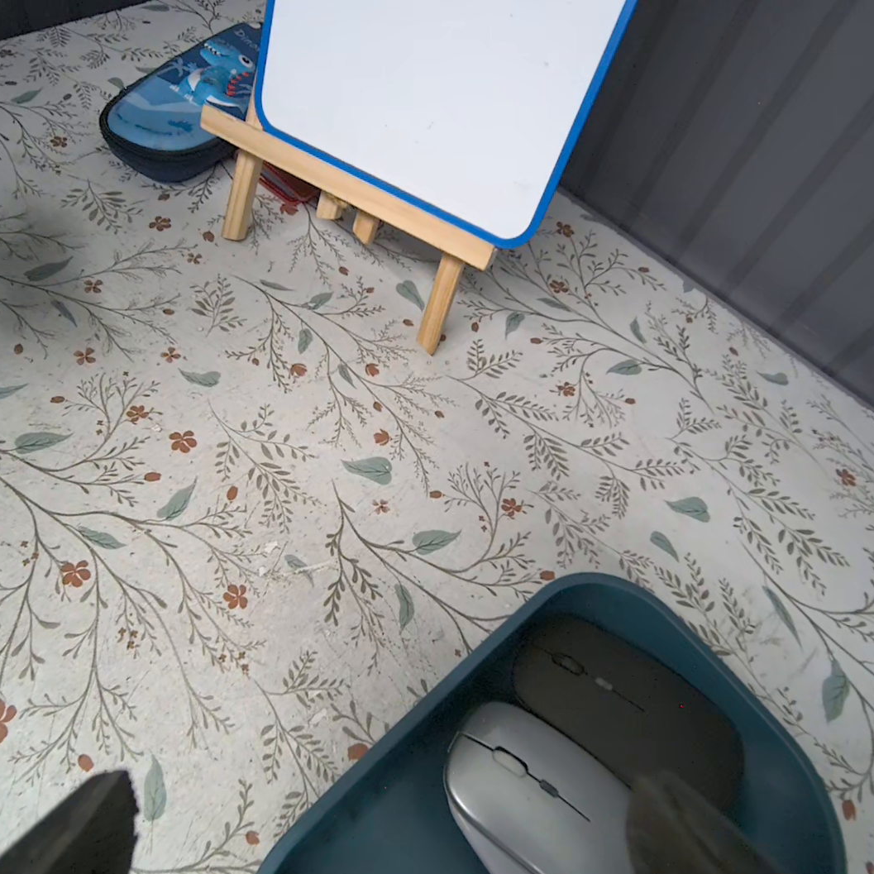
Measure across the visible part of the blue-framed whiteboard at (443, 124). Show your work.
True span ≈ 21.0 cm
Endpoints: (263, 124), (582, 124)
Apparent span = 582 - 263 = 319 px
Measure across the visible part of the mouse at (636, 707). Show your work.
True span ≈ 5.7 cm
Endpoints: (597, 759), (668, 667)
Apparent span = √((668 - 597)² + (759 - 667)²) = 116 px
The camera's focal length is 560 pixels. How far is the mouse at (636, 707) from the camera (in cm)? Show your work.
Distance from the camera = focal length × true span / apparent span = 560 × 5.7 / 116 = 27.5 cm
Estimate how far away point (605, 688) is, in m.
0.27
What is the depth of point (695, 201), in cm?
51.0
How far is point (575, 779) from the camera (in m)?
0.25
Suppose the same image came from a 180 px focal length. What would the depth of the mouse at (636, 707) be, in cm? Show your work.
Distance from the camera = focal length × true span / apparent span = 180 × 5.7 / 116 = 8.8 cm
